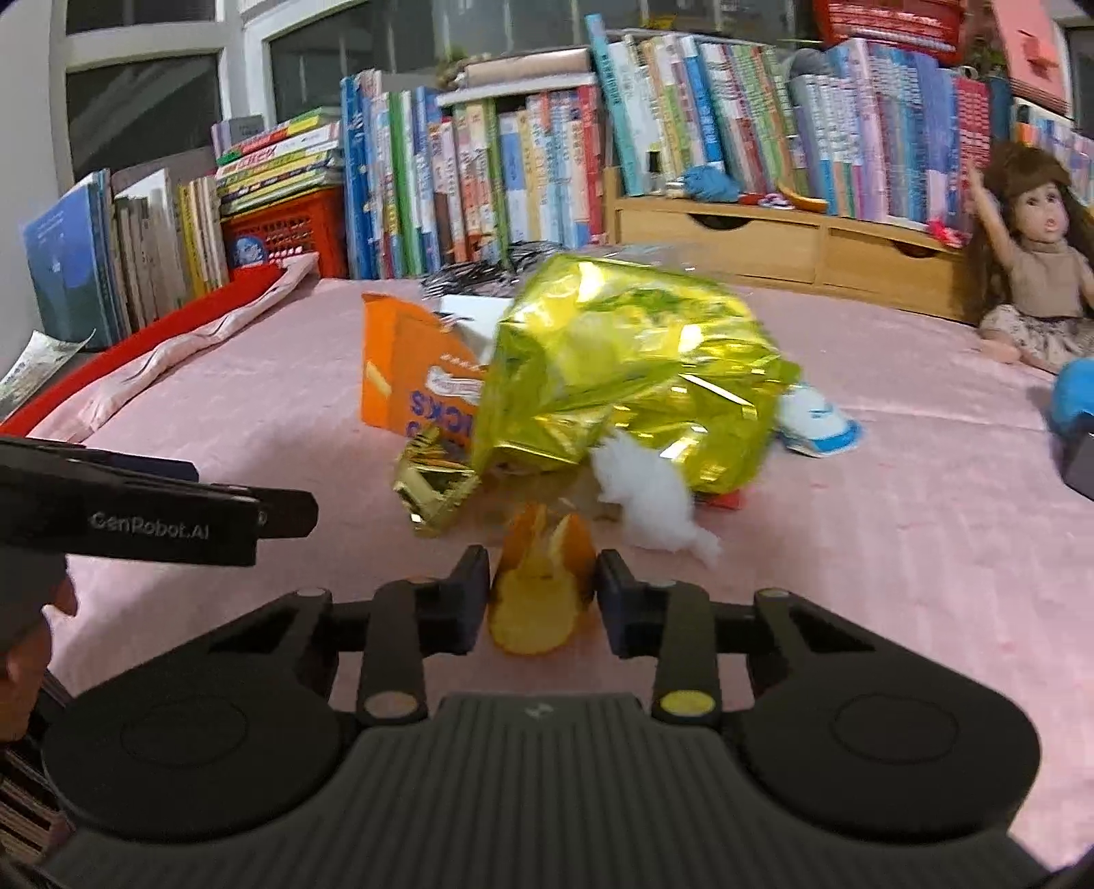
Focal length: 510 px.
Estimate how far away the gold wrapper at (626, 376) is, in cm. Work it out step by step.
Physical size ~ 13.2 cm
Edge pixels: (492, 360), (780, 395)
Size in pixels = sqrt((780 - 492)**2 + (395 - 360)**2) = 290 px
Depth = focal length * physical size / size in pixels = 510 * 13.2 / 290 = 23.2 cm
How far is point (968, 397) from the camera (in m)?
0.287
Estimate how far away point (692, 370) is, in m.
0.210
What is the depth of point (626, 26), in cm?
63.7
